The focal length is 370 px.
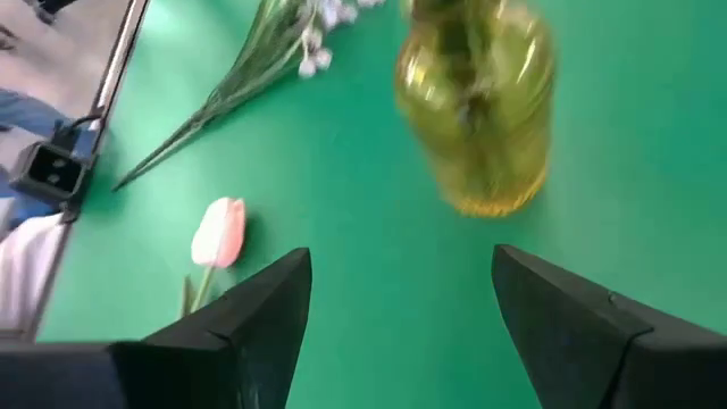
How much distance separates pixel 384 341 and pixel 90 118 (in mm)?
448

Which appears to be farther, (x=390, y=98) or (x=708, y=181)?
(x=390, y=98)

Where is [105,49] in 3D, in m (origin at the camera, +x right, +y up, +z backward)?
(-1.874, 1.113, -2.652)

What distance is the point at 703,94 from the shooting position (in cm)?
19.9

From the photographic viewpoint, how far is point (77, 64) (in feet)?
8.921

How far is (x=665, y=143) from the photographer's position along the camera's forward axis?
0.196m

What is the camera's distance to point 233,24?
1.368ft

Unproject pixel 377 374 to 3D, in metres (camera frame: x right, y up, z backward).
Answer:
(0.009, -0.097, -0.204)

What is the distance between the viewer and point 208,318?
6.3cm

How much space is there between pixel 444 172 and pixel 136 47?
50.0 cm

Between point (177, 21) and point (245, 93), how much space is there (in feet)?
0.789

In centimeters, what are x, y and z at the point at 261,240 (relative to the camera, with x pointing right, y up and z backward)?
(-7.4, -2.9, -27.4)

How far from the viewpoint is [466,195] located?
198 mm

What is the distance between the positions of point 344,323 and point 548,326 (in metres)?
0.161

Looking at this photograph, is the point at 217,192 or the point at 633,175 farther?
the point at 217,192

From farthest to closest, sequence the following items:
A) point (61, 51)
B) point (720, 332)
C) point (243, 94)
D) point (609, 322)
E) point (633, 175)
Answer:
point (61, 51), point (243, 94), point (633, 175), point (720, 332), point (609, 322)

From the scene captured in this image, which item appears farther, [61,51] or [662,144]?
[61,51]

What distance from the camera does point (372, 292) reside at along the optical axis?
22.5 centimetres

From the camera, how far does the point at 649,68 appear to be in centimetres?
21.6

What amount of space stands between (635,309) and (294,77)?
0.320 metres

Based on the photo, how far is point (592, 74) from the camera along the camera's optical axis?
22.8 centimetres

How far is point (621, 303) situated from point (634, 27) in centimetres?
24.2

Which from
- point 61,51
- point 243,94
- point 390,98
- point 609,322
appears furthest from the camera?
point 61,51
